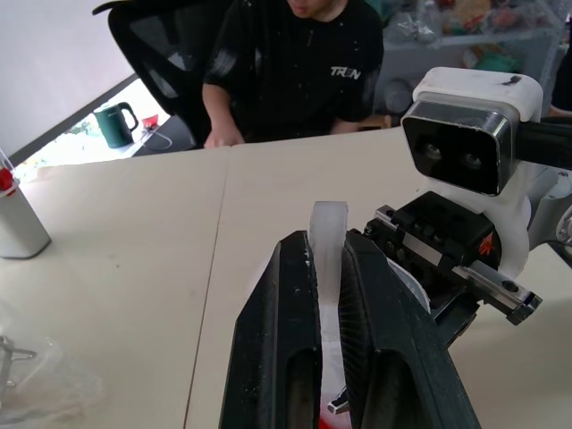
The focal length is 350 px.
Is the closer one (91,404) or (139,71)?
(91,404)

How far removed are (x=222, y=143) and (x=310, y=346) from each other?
85.7 centimetres

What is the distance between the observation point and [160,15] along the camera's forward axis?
0.953 metres

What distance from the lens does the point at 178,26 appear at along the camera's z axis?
971 millimetres

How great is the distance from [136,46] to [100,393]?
0.935 metres

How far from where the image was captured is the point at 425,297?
146 millimetres

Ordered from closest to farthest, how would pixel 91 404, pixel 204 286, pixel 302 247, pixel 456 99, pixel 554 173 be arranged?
pixel 302 247
pixel 456 99
pixel 554 173
pixel 91 404
pixel 204 286

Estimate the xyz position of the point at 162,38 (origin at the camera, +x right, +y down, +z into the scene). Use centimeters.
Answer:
(-34.4, -49.5, 97.7)

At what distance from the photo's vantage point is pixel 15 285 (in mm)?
413

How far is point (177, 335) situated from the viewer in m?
0.340

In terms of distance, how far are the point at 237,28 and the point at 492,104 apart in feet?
2.754

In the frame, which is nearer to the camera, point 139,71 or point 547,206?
point 547,206

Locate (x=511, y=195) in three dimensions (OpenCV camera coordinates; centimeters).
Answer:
(10.3, -1.0, 16.0)

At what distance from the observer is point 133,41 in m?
0.952

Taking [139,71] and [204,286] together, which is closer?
[204,286]

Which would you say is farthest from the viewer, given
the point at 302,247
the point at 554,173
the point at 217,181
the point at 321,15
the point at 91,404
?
the point at 321,15

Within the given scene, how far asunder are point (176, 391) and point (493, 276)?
26.3cm

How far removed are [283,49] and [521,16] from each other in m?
1.085

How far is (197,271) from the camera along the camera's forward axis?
40.8 cm

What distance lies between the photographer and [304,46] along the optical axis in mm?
852

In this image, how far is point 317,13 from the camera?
825 mm

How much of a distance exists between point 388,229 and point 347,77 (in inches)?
31.81

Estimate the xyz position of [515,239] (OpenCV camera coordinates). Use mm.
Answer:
(110, 11, 167)
